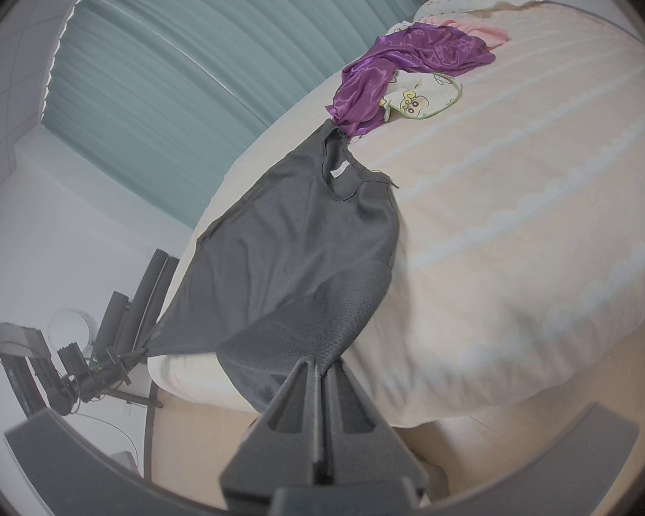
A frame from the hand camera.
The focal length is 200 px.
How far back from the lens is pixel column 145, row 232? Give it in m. 1.682 m
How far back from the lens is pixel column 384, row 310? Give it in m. 0.136 m
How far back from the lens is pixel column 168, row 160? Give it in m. 1.481 m
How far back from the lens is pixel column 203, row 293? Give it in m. 0.362 m
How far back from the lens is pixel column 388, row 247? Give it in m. 0.150 m
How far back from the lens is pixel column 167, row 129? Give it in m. 1.242 m
